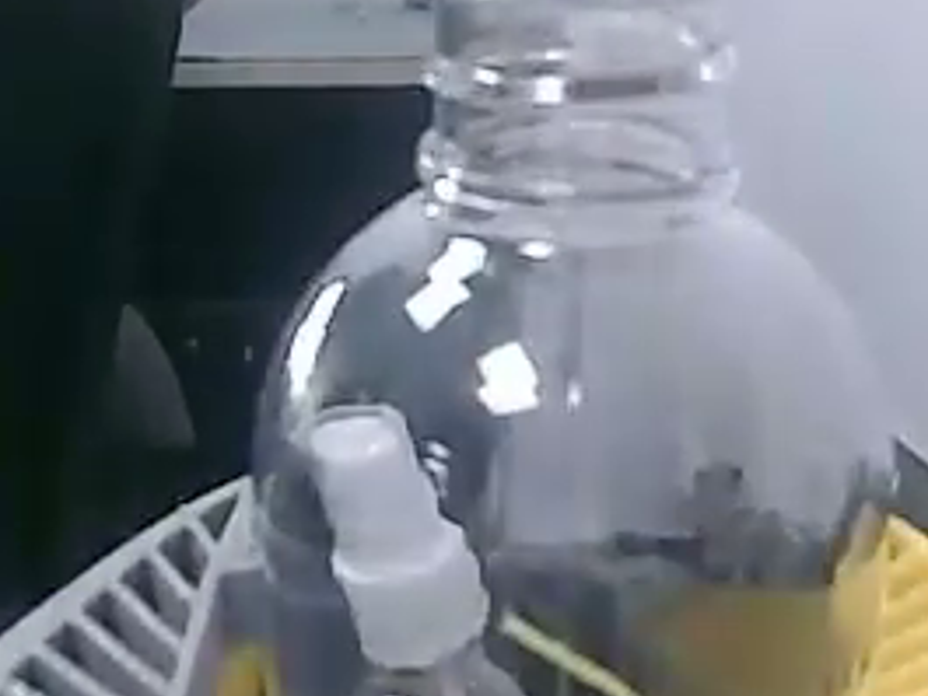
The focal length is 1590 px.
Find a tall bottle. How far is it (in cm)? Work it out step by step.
Pixel: (600, 389)
Endpoints: (257, 517), (880, 517)
Size in pixels = 880 - 257 = 623 px
True size ~ 4.3 cm
Distance = focal length * true size / size in pixels = 1590 * 4.3 / 623 = 11.0 cm
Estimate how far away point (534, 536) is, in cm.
10.2
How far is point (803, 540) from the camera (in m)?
0.104
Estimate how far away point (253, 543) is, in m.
0.116
